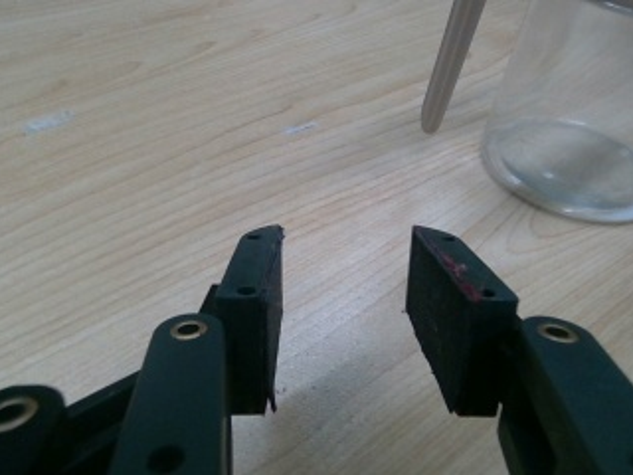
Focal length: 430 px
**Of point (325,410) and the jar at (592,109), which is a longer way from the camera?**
The jar at (592,109).

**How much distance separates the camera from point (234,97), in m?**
About 0.229 m.

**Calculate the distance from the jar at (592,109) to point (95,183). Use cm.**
About 19.1 cm.

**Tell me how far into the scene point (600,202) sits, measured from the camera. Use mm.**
About 165 mm.

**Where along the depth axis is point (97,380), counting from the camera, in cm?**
About 12.2 cm.

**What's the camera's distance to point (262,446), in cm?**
About 11.2 cm.

